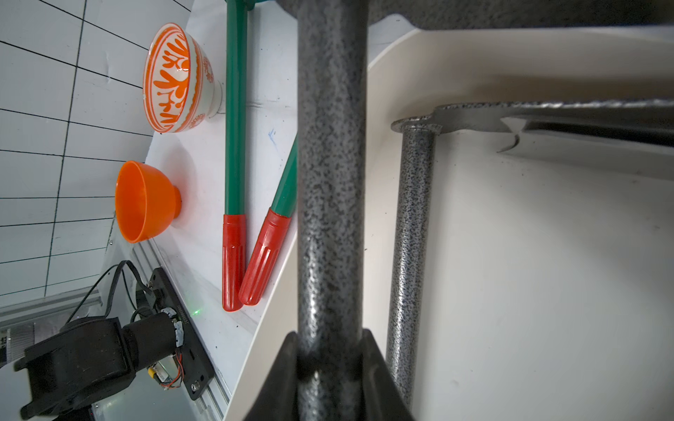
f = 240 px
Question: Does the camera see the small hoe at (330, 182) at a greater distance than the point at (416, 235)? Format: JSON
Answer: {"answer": false}

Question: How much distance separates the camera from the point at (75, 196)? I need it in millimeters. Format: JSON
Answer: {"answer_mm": 428}

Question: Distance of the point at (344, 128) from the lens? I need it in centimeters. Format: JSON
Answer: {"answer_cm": 6.8}

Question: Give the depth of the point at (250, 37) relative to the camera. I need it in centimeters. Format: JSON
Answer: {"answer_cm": 28.1}

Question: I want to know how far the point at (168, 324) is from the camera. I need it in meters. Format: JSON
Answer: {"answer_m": 0.339}

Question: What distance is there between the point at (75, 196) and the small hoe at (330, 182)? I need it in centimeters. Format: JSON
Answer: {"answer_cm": 58.4}

